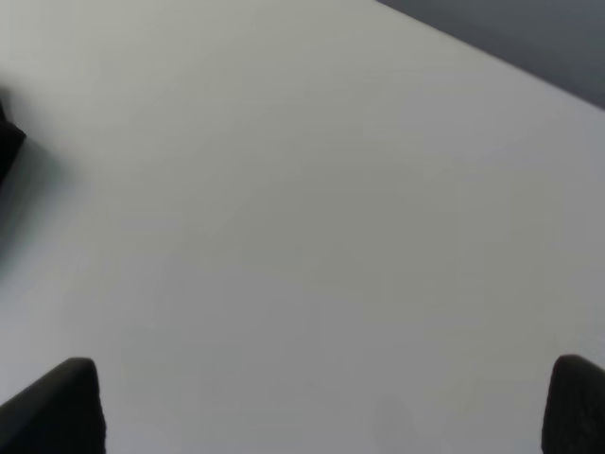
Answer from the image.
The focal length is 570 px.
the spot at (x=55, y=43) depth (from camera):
39.9 cm.
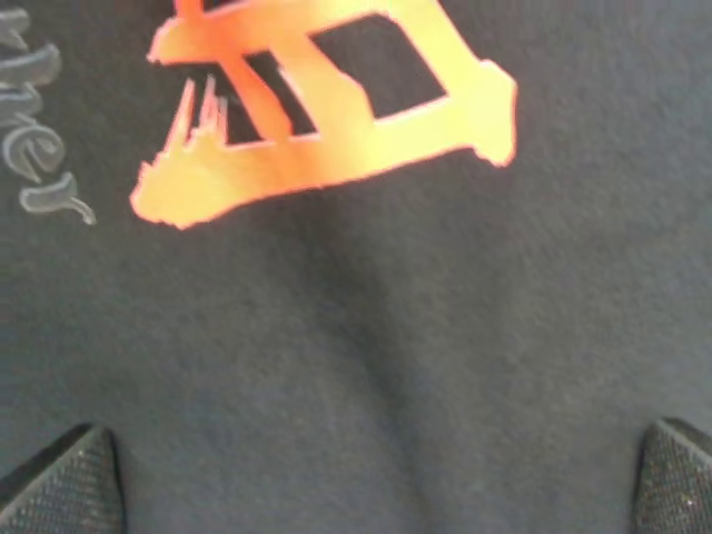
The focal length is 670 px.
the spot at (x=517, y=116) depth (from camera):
10.5 cm.
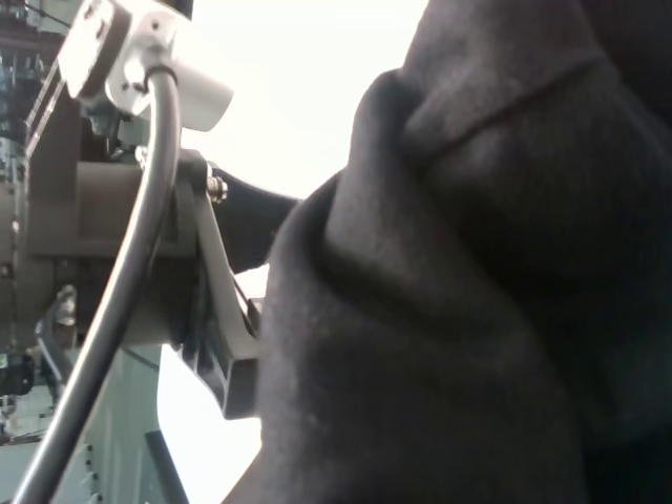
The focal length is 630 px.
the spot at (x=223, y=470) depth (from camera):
48.1 cm.
